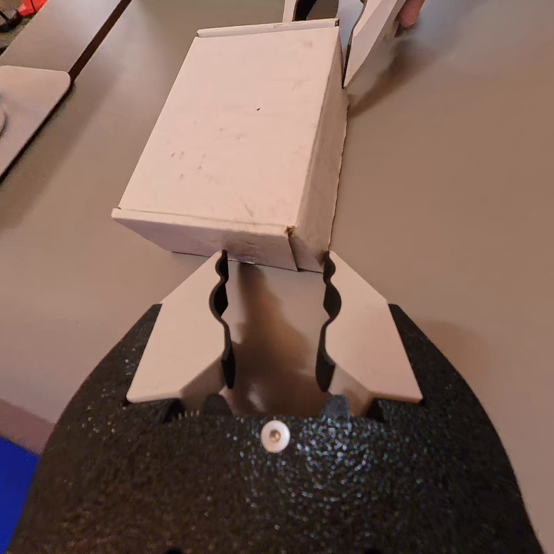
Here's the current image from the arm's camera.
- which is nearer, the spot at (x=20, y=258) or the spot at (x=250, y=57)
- The spot at (x=250, y=57).
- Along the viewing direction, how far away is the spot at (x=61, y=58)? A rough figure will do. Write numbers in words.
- Thirty centimetres.
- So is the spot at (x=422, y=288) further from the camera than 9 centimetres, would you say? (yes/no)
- Yes.
